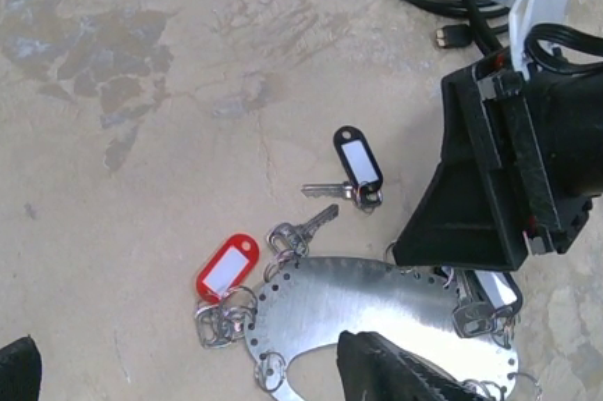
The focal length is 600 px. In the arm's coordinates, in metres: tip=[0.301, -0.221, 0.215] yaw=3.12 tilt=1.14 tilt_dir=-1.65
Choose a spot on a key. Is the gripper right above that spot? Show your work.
Key: at (290, 237)
Where the gripper would land: (170, 388)
Offset right in the picture ~ 0.071 m
Offset up in the picture ~ 0.092 m
Picture right, in the arm's axes = (cos(yaw), sin(yaw)) = (cos(3.12), sin(3.12)) = (-1.000, 0.022)
Picture up, in the arm's axes = (-sin(yaw), cos(yaw)) = (-0.022, -1.000)
Move = offset right * picture right + offset up * picture up = 0.071 * (-1.000, 0.022) + 0.092 * (-0.022, -1.000) = (-0.073, -0.090) m
Goal = tip + move = (0.301, -0.221) + (-0.073, -0.090) = (0.228, -0.311) m
Distance to move = sqrt((-0.073)**2 + (-0.090)**2) = 0.116 m
Lined up (within 0.02 m)? 0.116 >= 0.02, so no
